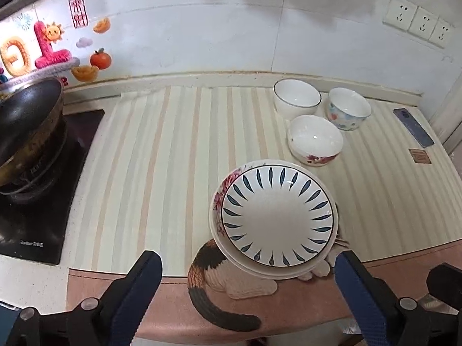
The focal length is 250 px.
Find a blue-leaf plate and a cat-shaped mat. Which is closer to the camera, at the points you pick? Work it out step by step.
Blue-leaf plate: pixel (279, 219), depth ≈ 41.1 cm
Cat-shaped mat: pixel (223, 275), depth ≈ 36.5 cm
Compare the depths: 36.5 < 41.1
Answer: cat-shaped mat
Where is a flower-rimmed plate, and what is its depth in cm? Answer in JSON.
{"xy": [222, 189], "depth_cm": 39.9}
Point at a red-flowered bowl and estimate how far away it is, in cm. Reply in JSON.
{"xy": [316, 140], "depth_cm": 51.7}
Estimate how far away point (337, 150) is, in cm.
46.4
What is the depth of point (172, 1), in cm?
40.3
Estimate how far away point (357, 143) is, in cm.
54.8
